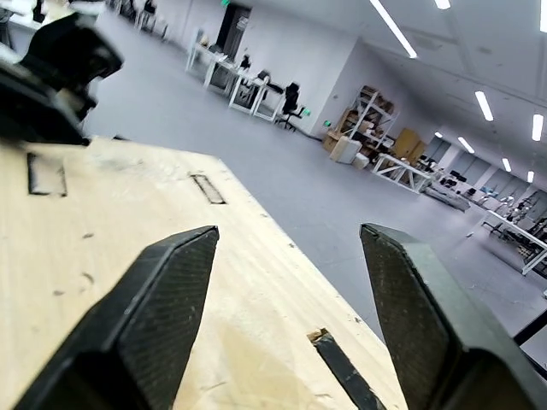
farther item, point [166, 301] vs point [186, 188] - Point [186, 188]
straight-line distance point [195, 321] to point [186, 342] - 8 millimeters
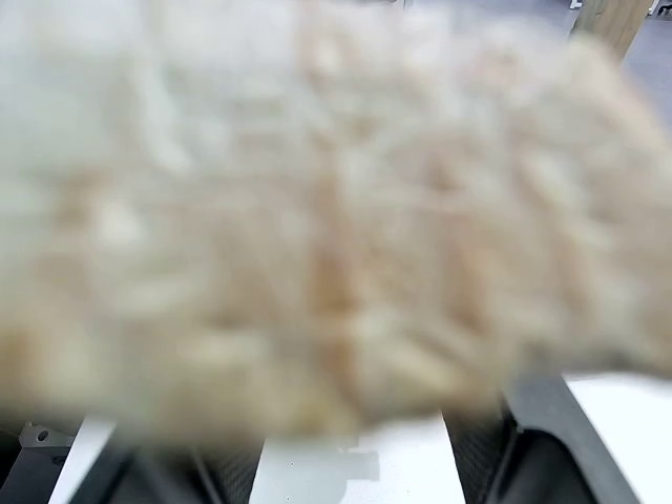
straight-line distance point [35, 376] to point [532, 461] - 131 millimeters
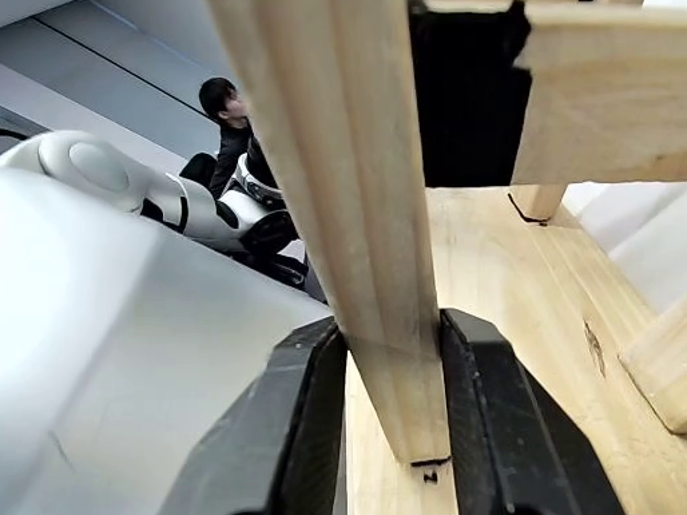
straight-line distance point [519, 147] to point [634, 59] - 21 millimeters
